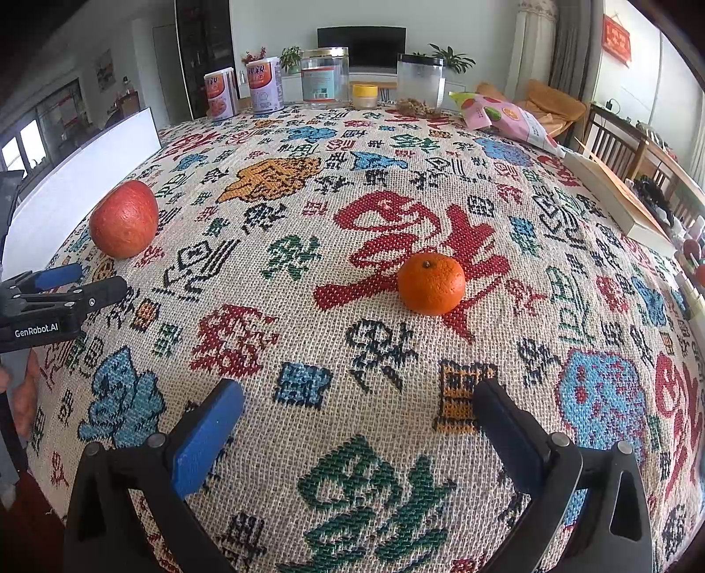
**Tell me whether the small reddish fruit at pixel column 135, row 227 is left or right of the small orange at pixel column 432, row 279 in the image.**
Left

**left or right: which way does the small reddish fruit at pixel column 135, row 227 go to reach the beige woven cloth at pixel column 356, row 460?**
Right

**Would the small orange at pixel column 432, row 279 turn out too wide for fingers spreading to 2 centimetres?**
Yes

**To get to the beige woven cloth at pixel column 356, row 460, does the small orange at pixel column 432, row 279 need to travel up or down in the frame?**
Down

**To get to the small reddish fruit at pixel column 135, row 227, does the beige woven cloth at pixel column 356, row 460 need to travel up or down in the frame?**
Up

**In comparison to the beige woven cloth at pixel column 356, row 460, how is the small reddish fruit at pixel column 135, row 227 placed relative to the camera: farther or closer?**
Farther

